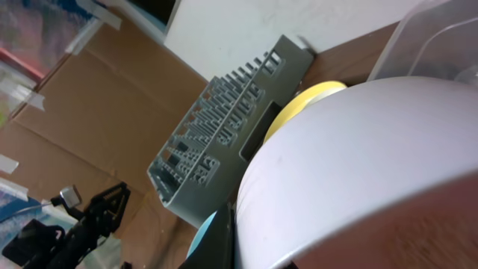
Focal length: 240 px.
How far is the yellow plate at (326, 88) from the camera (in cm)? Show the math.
Physical size ~ 15.3 cm
Edge pixels: (270, 126), (337, 81)
Apparent size = sqrt((337 - 270)**2 + (126 - 81)**2) = 81 px
Depth = focal length * physical size / apparent size = 240 * 15.3 / 81 = 45.3 cm
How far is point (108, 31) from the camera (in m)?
1.00
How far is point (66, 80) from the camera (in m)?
0.95
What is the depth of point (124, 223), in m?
1.06
